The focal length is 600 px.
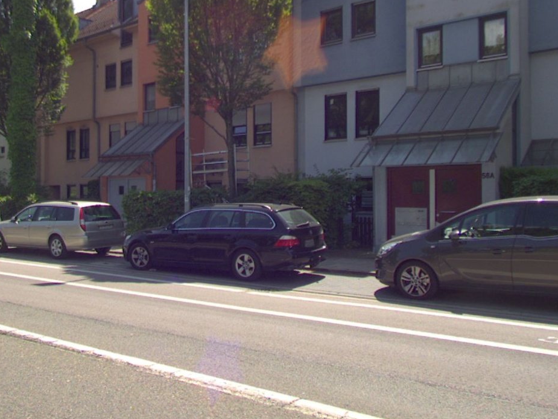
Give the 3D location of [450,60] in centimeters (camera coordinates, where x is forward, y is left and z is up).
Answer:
(1689, -454, 390)

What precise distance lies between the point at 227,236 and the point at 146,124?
13247 millimetres

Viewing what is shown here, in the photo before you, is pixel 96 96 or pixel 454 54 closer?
pixel 454 54

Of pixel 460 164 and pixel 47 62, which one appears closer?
pixel 460 164

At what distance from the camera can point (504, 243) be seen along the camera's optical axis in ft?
30.6

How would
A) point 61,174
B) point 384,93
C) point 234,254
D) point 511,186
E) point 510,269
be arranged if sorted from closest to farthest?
point 510,269, point 234,254, point 511,186, point 384,93, point 61,174

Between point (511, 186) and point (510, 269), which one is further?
point (511, 186)

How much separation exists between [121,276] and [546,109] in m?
11.6

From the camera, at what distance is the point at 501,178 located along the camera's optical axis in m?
14.7

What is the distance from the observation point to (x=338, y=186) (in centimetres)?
1692

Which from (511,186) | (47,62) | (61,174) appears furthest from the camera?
(61,174)

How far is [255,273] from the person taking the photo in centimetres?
1167

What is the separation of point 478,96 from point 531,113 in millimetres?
1714

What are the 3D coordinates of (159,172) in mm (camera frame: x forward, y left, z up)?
(21575, 4360, 1320)

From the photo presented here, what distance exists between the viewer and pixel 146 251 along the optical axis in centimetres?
1326

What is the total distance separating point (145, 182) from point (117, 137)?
21.5 ft

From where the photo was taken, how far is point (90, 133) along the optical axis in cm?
2793

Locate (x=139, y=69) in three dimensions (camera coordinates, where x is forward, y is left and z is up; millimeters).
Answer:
(24245, 5776, 5631)

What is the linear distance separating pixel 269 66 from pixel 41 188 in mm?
14576

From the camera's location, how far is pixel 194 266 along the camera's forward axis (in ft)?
41.1

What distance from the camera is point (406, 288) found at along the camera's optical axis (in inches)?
401

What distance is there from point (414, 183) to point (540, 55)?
15.5 feet

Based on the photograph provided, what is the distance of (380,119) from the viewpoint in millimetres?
19145
